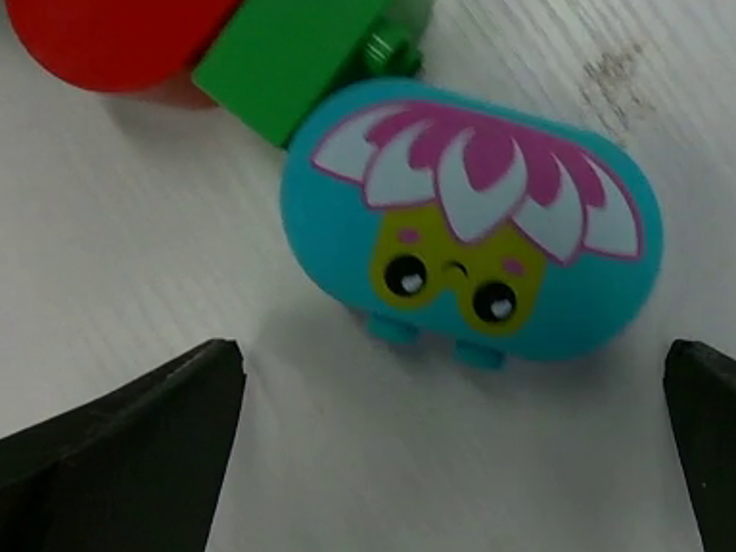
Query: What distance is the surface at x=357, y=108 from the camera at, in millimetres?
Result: ~121 mm
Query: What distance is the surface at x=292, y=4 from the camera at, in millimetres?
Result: ~121 mm
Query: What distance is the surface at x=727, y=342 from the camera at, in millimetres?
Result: ~144 mm
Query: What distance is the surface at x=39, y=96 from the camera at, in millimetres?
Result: ~165 mm
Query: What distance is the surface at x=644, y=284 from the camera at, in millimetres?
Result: ~115 mm
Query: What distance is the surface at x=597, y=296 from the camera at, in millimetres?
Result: ~117 mm
